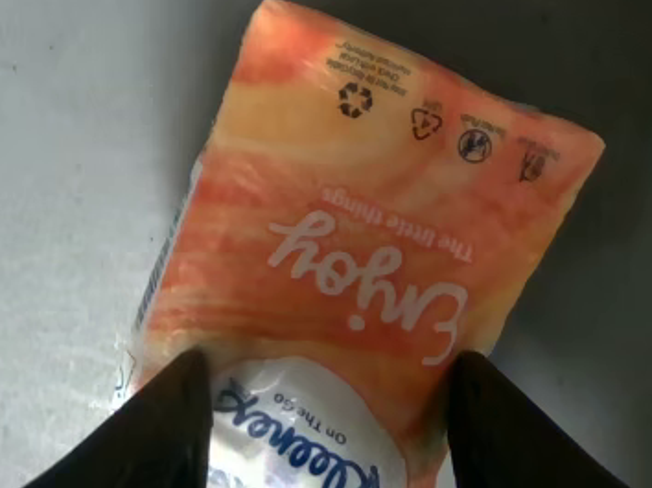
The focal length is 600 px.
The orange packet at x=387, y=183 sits 37 mm from the gripper's fingertips.
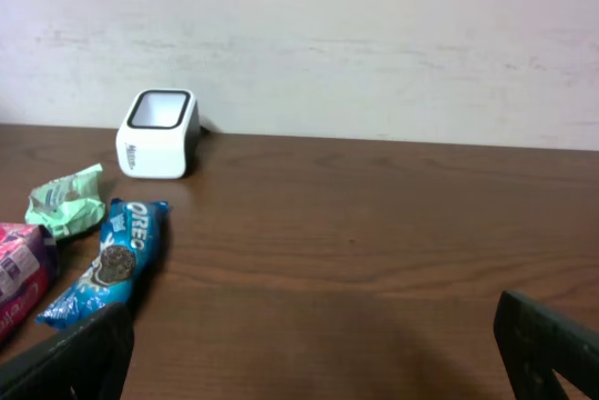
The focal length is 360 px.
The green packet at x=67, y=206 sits 353 mm from the gripper's fingertips.
